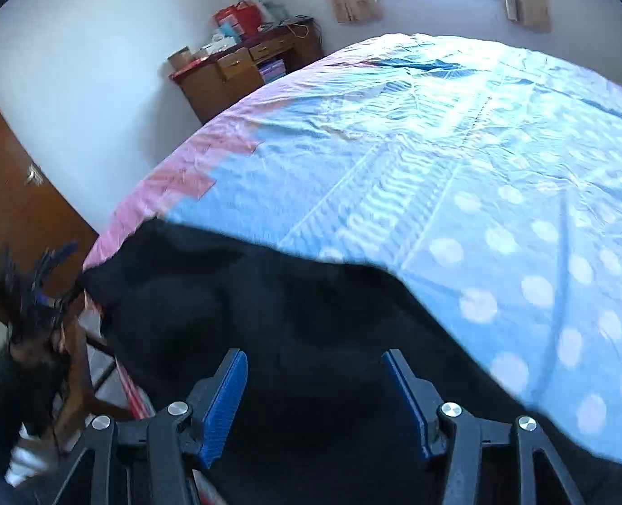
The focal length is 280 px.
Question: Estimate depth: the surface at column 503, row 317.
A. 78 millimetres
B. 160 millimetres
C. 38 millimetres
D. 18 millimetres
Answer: B

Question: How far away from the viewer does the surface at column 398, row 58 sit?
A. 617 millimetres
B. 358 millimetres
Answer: A

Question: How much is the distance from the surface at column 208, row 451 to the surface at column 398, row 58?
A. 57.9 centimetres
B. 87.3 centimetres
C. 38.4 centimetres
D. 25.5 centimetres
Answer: B

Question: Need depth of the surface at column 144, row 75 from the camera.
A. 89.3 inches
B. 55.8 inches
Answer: B

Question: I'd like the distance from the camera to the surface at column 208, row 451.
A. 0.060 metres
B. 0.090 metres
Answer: A

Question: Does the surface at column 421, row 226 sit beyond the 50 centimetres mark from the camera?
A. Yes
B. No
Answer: B

